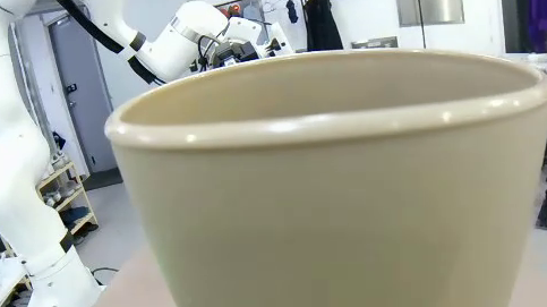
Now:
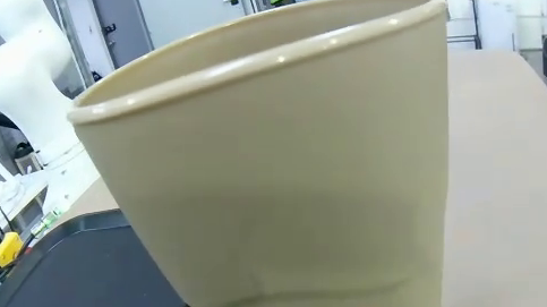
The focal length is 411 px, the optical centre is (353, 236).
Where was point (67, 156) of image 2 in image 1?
[54, 269]
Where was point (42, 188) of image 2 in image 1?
[19, 281]
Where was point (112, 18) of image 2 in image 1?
[74, 78]
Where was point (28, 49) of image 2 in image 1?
[11, 158]
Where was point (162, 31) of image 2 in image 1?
[122, 94]
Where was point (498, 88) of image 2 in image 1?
hidden
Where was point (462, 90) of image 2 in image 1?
hidden
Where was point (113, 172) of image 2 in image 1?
on the gripper
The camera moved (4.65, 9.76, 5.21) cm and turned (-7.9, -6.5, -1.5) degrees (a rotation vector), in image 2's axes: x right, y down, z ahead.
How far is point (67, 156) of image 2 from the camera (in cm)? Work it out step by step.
Match in image 1: (54, 269)
Lens distortion: too large to triangulate
Estimated depth ~ 58.2 cm
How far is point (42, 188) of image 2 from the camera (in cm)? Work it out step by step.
Match in image 1: (19, 281)
Lens distortion: too large to triangulate
Estimated depth ~ 84.2 cm
